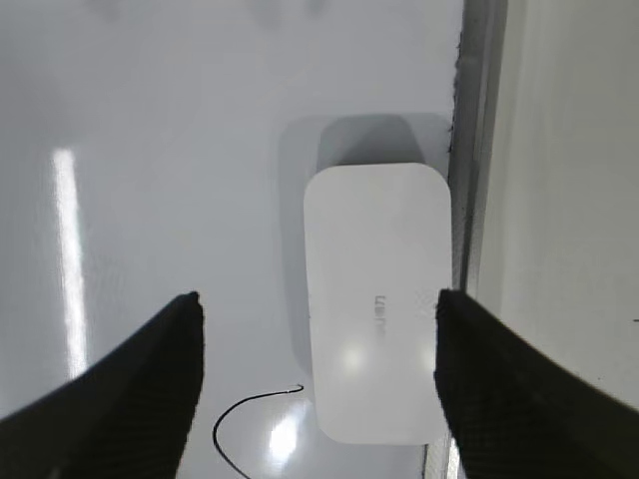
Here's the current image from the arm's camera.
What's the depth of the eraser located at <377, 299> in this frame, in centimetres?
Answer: roughly 20.3 centimetres
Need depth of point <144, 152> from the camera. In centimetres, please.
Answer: roughly 23.0 centimetres
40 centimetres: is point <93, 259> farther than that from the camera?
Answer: nope
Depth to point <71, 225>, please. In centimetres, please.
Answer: roughly 24.3 centimetres
